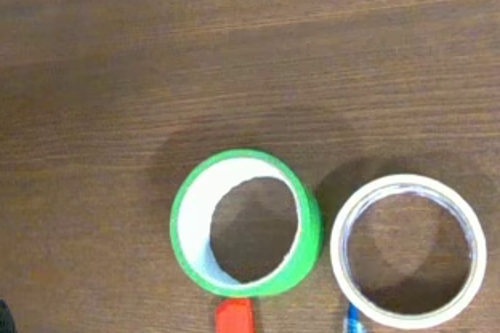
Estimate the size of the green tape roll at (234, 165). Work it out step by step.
True size ≈ 9.4 cm
Edges: (170, 223), (319, 223)
Size in the image = 319 - 170 = 149 px
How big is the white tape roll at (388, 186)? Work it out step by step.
True size ≈ 9.1 cm
Edges: (352, 195), (464, 307)
Size in the image = √((464 - 352)² + (307 - 195)²) = 158 px
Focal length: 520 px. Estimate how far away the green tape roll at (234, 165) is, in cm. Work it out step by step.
Depth = focal length × true size / size in the image = 520 × 9.4 / 149 = 32.8 cm
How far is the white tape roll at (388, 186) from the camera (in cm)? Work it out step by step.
Depth = focal length × true size / size in the image = 520 × 9.1 / 158 = 29.9 cm
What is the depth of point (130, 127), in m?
0.423
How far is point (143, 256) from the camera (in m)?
0.387
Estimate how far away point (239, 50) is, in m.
0.415
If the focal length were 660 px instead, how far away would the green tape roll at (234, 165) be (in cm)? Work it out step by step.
Depth = focal length × true size / size in the image = 660 × 9.4 / 149 = 41.6 cm
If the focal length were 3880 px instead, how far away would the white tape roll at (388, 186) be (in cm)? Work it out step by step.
Depth = focal length × true size / size in the image = 3880 × 9.1 / 158 = 223.5 cm
